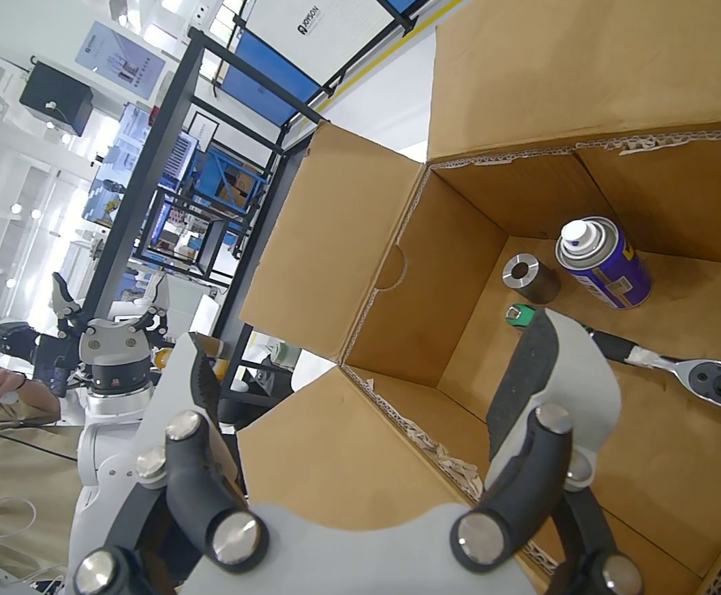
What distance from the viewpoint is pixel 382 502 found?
0.666 ft

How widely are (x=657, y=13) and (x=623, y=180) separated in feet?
0.318

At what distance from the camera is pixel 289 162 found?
41.46 inches

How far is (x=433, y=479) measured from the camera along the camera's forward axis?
0.665 feet

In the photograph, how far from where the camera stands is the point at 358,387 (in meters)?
0.309

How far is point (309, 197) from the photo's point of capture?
35.4cm

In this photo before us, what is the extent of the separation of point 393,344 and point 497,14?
314 millimetres

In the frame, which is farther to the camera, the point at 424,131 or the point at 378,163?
the point at 424,131

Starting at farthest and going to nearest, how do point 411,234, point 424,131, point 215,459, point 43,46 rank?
point 43,46 → point 424,131 → point 411,234 → point 215,459

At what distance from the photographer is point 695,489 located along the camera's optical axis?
0.676 ft

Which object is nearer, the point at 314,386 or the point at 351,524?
the point at 351,524

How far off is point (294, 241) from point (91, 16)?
415.0cm

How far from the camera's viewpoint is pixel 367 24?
259.5 centimetres

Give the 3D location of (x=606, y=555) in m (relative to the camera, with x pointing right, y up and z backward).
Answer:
(0.051, -0.054, -0.062)

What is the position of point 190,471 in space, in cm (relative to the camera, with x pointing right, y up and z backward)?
(-3.7, -3.8, -7.1)

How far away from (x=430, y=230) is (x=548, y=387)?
0.297 m

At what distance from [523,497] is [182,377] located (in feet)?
0.307

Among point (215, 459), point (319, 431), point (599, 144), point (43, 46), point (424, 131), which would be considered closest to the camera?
point (215, 459)

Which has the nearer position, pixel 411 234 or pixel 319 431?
pixel 319 431

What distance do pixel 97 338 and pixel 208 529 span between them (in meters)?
0.448

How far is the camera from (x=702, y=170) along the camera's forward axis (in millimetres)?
165

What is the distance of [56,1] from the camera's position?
261.8cm

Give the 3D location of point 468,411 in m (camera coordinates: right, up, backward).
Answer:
(0.124, -0.136, -0.372)
